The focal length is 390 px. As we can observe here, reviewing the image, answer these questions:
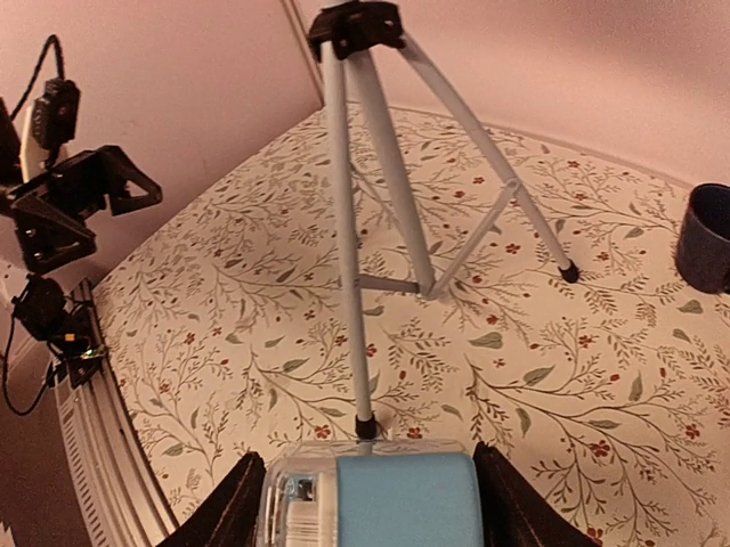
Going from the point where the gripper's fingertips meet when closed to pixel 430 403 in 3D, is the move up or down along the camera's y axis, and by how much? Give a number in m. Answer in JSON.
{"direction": "down", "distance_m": 0.069}

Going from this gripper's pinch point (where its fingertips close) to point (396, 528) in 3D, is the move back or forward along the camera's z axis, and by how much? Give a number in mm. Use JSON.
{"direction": "back", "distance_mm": 41}

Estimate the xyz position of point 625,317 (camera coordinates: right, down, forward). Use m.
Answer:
(0.257, 0.046, 0.326)

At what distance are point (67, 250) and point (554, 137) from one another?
0.656m

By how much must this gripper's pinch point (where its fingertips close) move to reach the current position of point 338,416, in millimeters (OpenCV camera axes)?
(-29, 87, 261)

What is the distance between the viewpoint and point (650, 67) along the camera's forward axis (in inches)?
14.24

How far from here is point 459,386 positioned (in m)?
0.340

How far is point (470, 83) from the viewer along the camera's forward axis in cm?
61.4

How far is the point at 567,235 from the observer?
0.416m

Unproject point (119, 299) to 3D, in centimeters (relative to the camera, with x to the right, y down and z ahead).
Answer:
(-45.0, 5.1, 60.7)

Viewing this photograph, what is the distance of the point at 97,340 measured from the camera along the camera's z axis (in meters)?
0.538

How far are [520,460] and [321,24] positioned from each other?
1.136 ft

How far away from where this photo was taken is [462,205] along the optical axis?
50.2 centimetres

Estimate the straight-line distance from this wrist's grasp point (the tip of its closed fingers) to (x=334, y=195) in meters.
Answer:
0.174

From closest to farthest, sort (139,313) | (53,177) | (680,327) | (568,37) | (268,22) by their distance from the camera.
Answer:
(53,177) < (680,327) < (568,37) < (139,313) < (268,22)

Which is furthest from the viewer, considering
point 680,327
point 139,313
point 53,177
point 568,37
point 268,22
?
point 268,22

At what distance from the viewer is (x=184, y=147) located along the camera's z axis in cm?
76.8

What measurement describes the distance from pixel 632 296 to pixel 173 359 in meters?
0.554

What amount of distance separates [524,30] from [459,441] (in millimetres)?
548

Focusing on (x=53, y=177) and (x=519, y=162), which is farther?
(x=519, y=162)

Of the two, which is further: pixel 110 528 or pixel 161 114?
pixel 161 114

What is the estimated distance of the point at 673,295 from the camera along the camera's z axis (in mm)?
319

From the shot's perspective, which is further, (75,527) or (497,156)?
(75,527)

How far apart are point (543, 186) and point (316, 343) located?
358mm

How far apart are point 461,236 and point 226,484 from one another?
42.7 centimetres

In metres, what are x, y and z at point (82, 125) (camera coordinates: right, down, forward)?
(-0.562, -0.287, 0.589)

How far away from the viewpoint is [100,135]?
62.5 centimetres
